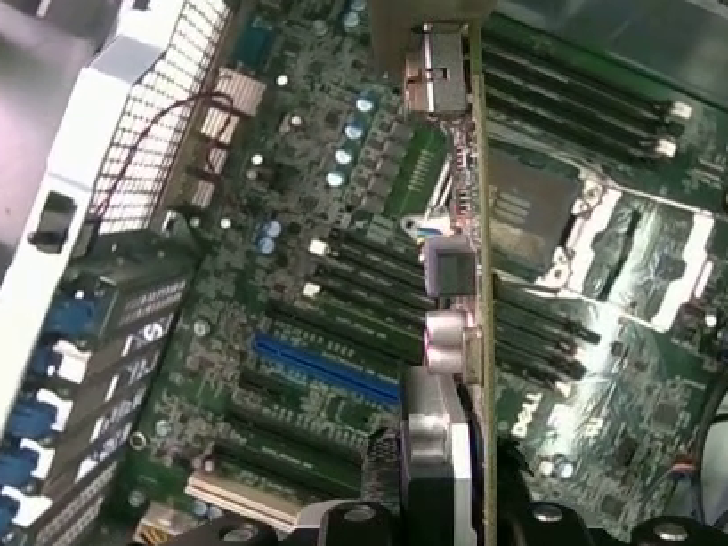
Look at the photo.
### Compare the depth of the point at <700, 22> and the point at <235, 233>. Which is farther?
Looks like the point at <235, 233>.

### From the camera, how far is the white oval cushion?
The camera can't see the white oval cushion from here.

